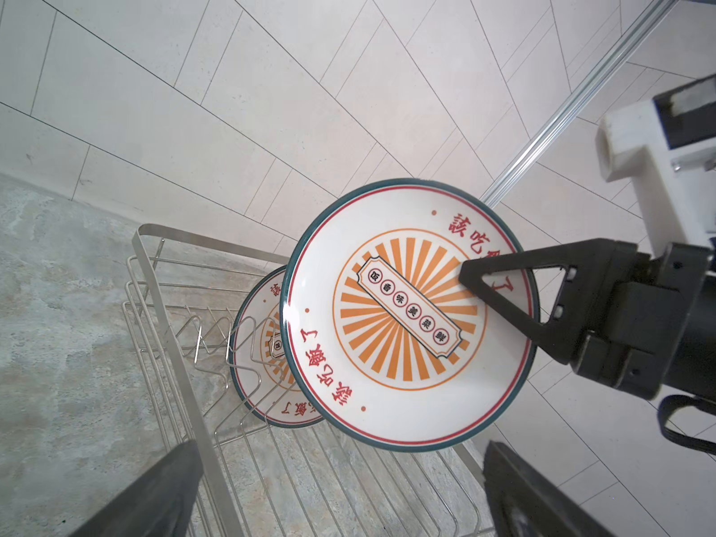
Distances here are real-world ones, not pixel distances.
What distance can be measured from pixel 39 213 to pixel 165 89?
0.718 ft

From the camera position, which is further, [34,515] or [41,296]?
[41,296]

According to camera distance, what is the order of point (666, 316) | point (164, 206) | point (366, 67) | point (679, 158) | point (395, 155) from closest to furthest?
1. point (666, 316)
2. point (679, 158)
3. point (164, 206)
4. point (366, 67)
5. point (395, 155)

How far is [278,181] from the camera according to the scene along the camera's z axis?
1.882 ft

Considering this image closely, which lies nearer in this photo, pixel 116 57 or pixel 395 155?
pixel 116 57

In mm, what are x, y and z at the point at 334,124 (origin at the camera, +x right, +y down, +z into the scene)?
(-47, -244, 563)

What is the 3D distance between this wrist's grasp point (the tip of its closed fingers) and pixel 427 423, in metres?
0.13

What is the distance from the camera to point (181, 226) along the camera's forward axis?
0.53m

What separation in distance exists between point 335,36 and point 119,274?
0.45 metres

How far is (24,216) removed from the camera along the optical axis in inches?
13.15

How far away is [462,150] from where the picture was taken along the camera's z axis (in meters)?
0.75

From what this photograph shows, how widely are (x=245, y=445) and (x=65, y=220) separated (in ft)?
1.17

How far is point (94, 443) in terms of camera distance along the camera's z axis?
222 millimetres

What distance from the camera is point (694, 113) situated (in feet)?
0.53

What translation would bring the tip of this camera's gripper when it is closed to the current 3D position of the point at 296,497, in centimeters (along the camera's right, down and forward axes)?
(-6.0, 17.1, 21.1)

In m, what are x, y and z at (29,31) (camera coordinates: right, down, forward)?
(-0.369, -0.249, 0.330)

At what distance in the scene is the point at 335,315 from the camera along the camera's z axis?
23.5 cm

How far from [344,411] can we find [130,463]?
186mm

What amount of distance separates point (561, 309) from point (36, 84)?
0.58 metres

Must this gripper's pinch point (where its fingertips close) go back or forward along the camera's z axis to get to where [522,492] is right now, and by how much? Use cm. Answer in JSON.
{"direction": "back", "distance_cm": 1.7}

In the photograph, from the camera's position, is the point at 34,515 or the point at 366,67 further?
the point at 366,67

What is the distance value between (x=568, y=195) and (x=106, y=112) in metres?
0.94

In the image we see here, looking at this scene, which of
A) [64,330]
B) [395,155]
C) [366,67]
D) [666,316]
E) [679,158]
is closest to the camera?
[666,316]

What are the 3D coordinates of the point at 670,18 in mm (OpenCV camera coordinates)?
(692, -518, 750)

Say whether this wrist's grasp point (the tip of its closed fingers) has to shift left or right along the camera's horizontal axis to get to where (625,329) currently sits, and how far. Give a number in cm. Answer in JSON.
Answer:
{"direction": "right", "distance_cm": 12.8}

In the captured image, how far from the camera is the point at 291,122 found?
0.53m

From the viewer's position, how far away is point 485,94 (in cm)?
68.5
